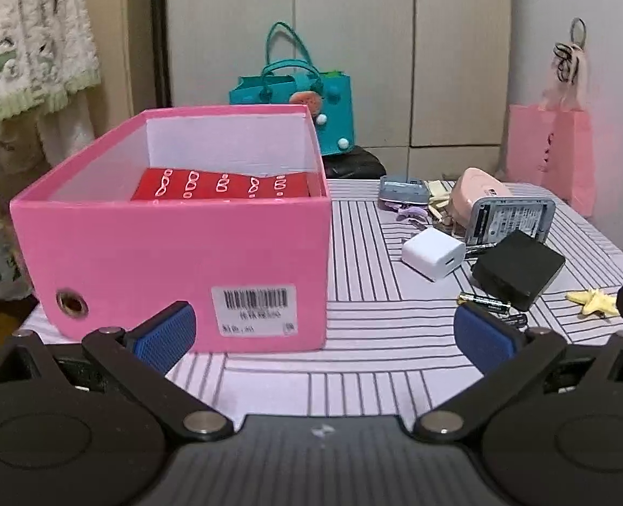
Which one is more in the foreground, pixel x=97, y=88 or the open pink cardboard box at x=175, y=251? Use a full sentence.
When pixel x=97, y=88 and the open pink cardboard box at x=175, y=251 are compared by distance to the camera, the closer is the open pink cardboard box at x=175, y=251.
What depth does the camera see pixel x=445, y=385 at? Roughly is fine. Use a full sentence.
Measured from the camera, pixel x=445, y=385 is 24 cm away.
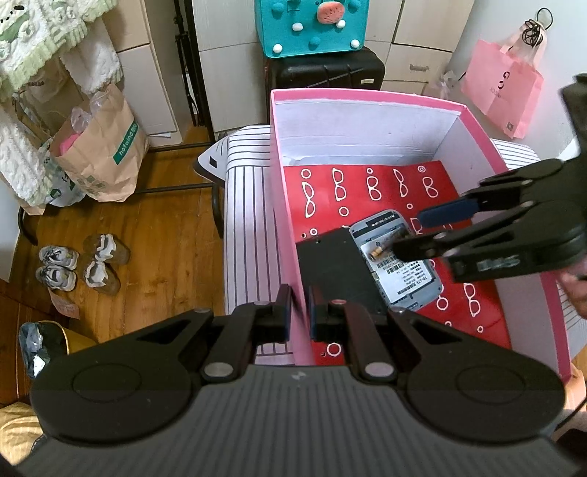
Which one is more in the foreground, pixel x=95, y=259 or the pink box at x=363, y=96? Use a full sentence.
When pixel x=95, y=259 and the pink box at x=363, y=96 are compared by distance to the camera, the closer is the pink box at x=363, y=96.
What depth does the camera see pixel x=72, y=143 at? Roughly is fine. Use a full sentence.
Measured from the camera, pixel x=72, y=143 is 63 cm away.
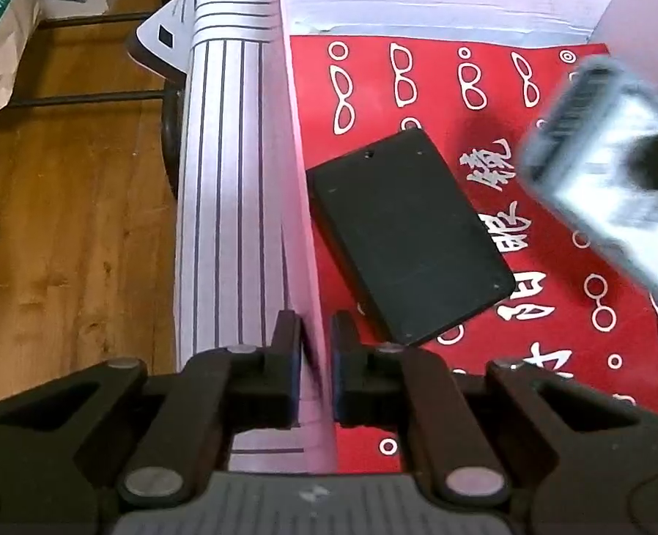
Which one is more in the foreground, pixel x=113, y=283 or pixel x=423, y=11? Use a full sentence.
When pixel x=113, y=283 and pixel x=423, y=11 are compared by distance to the camera, the closer is pixel x=423, y=11.
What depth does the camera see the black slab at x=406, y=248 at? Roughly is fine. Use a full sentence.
Measured from the camera, the black slab at x=406, y=248 is 23 cm away.
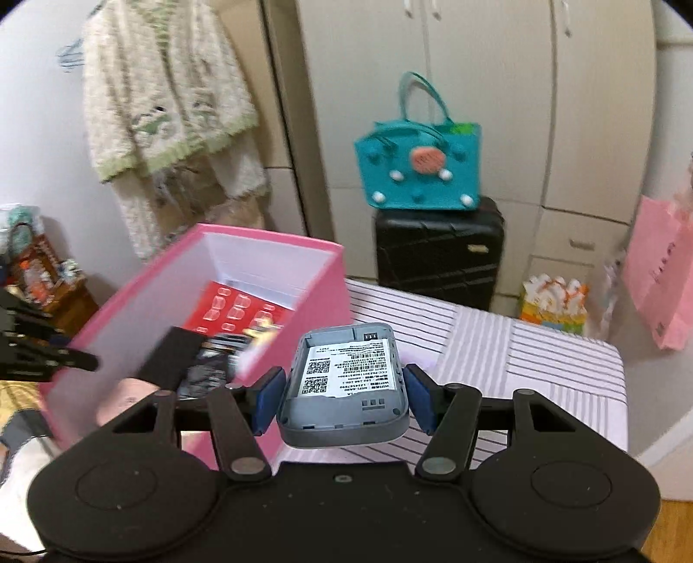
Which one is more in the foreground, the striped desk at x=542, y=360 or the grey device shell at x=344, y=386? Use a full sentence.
When the striped desk at x=542, y=360 and the grey device shell at x=344, y=386 are compared by distance to the camera, the closer is the grey device shell.
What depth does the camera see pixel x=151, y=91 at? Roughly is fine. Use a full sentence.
Measured from the camera, pixel x=151, y=91 is 66 cm away.
